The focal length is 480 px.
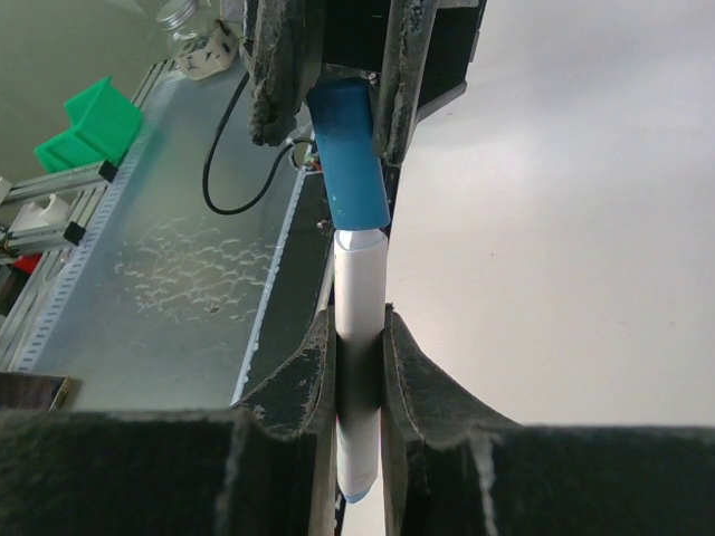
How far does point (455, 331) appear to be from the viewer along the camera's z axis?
0.396 metres

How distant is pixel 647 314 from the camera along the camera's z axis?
33.9 cm

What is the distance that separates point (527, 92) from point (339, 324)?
47.3cm

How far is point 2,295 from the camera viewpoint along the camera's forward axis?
1.834 metres

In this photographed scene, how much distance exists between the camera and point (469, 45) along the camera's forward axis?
141mm

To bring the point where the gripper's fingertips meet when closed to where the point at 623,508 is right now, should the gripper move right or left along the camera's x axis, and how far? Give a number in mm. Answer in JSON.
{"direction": "right", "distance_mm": 16}

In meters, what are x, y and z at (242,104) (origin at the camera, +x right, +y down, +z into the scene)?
(-0.174, -0.249, 0.734)

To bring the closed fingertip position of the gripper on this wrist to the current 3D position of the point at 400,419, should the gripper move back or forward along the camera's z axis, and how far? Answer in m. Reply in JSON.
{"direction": "back", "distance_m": 0.075}

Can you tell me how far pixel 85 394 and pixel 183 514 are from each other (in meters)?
0.603

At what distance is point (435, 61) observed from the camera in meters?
0.139

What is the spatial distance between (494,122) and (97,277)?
543 mm

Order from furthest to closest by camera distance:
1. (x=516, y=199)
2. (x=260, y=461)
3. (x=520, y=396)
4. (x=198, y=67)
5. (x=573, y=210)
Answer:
(x=198, y=67)
(x=516, y=199)
(x=573, y=210)
(x=520, y=396)
(x=260, y=461)

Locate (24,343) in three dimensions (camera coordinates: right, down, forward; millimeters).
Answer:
(-444, 100, 645)

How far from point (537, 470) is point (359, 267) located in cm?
8.0

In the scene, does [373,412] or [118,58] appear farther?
[118,58]

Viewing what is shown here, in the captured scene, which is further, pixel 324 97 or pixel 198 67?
pixel 198 67

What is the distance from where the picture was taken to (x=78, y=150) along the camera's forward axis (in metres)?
0.780

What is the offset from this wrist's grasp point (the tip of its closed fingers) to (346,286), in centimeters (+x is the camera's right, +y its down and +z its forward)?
(-0.4, -1.3, -3.7)

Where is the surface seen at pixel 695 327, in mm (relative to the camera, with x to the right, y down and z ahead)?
(232, 41, 322)

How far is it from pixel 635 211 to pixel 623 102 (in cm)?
12.9

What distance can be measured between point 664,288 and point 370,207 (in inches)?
12.86

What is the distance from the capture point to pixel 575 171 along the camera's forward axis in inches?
16.87

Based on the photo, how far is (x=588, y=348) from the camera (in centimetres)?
34.4

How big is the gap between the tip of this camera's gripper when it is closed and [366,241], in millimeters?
47

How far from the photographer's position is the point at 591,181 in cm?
41.6

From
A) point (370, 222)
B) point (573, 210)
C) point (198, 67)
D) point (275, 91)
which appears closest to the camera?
point (275, 91)

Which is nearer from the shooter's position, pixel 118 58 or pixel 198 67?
pixel 198 67
